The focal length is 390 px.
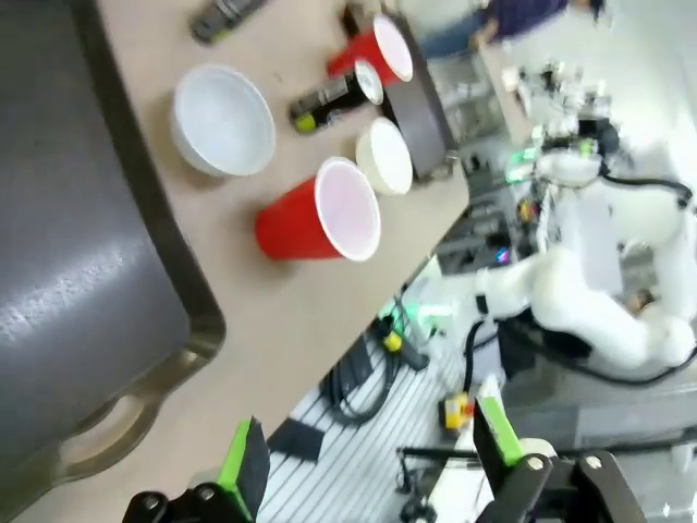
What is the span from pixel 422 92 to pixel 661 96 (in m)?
3.877

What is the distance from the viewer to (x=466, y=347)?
3.996 feet

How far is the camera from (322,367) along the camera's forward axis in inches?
18.65

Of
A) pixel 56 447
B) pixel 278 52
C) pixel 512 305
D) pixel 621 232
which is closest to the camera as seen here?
pixel 56 447

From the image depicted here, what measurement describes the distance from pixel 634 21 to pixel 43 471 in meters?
4.743

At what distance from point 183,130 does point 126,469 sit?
0.952 feet

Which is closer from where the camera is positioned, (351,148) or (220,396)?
(220,396)

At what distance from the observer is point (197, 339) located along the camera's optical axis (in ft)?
1.104

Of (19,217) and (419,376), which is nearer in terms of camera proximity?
(19,217)

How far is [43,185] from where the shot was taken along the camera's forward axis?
240 mm

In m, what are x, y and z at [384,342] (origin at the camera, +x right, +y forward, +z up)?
(0.095, 0.827, -0.154)

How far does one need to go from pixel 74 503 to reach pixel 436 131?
89.6 centimetres

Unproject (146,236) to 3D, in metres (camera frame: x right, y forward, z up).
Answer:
(-0.169, 0.316, 0.029)

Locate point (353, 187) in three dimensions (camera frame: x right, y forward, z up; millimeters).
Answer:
(14, 404, 85)

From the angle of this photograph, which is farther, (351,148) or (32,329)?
(351,148)

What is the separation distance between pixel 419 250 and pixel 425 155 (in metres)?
0.209

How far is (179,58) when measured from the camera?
0.356m

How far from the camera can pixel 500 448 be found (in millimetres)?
96

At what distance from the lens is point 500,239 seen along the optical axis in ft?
8.584

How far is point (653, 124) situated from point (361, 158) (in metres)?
4.167

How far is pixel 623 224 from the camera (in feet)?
10.644

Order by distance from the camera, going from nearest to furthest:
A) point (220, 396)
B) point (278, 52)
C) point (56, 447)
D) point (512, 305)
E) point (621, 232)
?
point (56, 447) < point (220, 396) < point (278, 52) < point (512, 305) < point (621, 232)

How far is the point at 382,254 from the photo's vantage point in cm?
61.5
